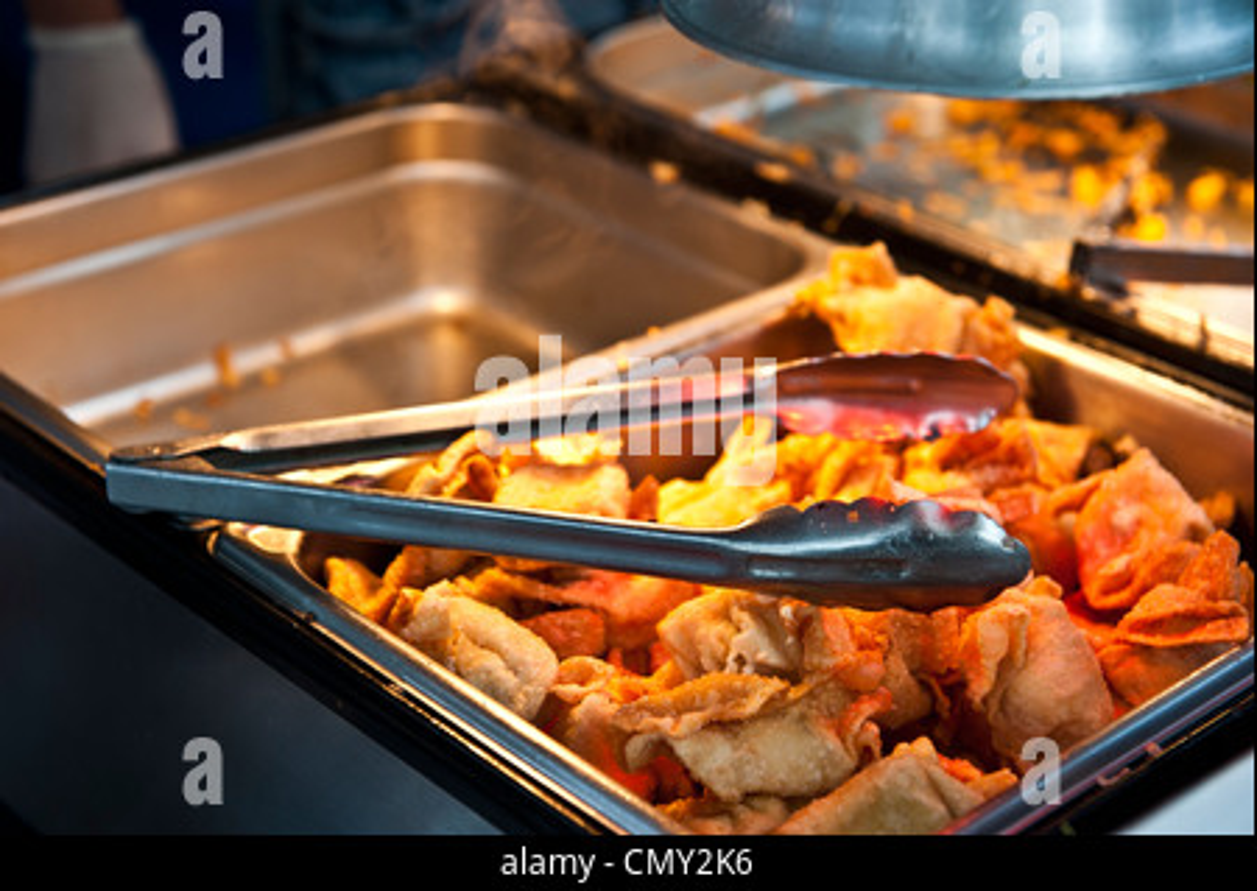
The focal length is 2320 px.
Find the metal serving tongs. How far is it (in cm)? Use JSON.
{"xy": [643, 548], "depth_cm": 70.9}
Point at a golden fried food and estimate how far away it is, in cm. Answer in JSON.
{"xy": [479, 646], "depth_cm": 73.0}
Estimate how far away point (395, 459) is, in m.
0.816
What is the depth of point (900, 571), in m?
0.691
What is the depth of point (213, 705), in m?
0.787
